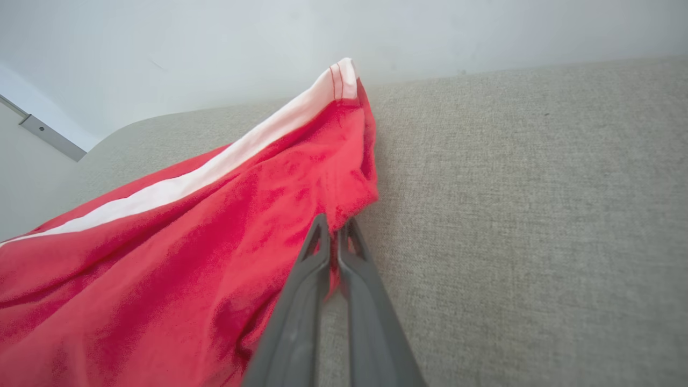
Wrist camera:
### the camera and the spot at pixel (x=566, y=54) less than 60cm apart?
Yes

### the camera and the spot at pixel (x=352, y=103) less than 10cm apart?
No

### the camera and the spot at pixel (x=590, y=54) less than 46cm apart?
Yes

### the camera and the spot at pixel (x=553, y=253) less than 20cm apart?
Yes

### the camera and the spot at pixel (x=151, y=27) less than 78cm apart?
Yes

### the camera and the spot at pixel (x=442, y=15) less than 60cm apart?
Yes

